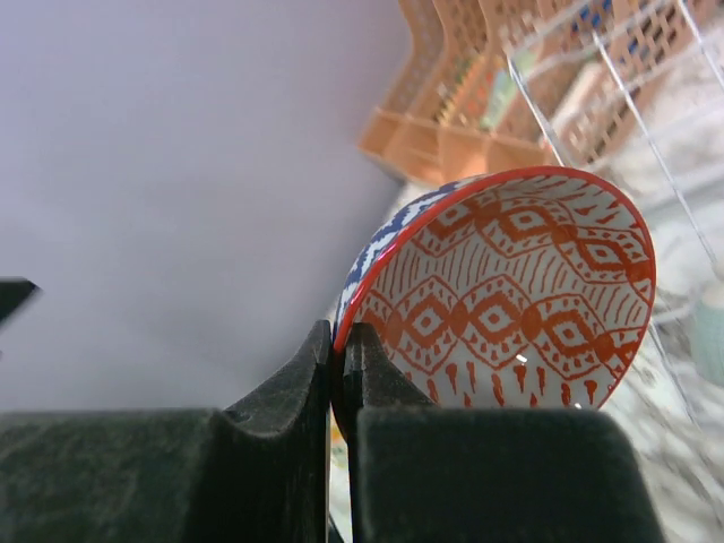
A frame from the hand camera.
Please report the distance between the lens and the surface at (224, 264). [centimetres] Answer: 64.4 cm
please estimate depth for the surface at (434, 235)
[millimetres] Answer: 167 mm
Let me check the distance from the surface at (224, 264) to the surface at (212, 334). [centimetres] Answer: 11.6 cm
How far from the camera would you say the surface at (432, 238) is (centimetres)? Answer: 16.8 cm
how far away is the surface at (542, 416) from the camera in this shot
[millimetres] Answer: 34 mm
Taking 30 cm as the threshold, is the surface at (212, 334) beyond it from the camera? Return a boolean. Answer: true
